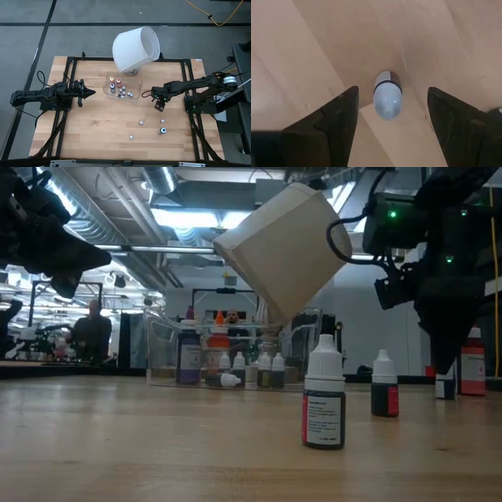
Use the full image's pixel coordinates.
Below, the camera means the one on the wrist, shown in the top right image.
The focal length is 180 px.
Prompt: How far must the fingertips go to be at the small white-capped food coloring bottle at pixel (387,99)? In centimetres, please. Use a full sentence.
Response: The separation between the fingertips and the small white-capped food coloring bottle at pixel (387,99) measures 0.5 centimetres.

